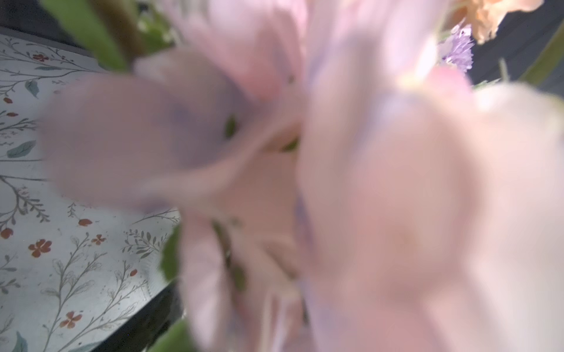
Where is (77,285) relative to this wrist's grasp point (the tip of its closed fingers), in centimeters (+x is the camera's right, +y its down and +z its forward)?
(-21.7, 5.8, 11.6)

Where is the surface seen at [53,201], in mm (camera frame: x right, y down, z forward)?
(-272, 27, 234)

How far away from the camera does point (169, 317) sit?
0.276 ft

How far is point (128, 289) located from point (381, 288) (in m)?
0.276

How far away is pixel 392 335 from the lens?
6.4cm

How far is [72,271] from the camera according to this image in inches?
8.40

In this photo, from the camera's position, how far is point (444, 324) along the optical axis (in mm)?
81

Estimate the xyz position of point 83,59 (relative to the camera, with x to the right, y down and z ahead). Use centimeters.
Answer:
(-35.5, -19.5, 35.3)

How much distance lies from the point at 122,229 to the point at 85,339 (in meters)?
0.106

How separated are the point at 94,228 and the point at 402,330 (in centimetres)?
32.3

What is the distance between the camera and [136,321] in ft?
0.228

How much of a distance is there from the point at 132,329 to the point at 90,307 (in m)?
0.222

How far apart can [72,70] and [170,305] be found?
1.469ft

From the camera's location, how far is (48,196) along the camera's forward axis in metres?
0.233

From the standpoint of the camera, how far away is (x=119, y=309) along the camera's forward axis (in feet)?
0.713

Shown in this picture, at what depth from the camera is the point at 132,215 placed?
0.270 meters

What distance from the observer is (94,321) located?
20.3 centimetres

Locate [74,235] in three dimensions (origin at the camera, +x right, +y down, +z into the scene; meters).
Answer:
(-0.240, 0.064, 0.228)

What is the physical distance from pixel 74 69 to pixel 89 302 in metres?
0.354
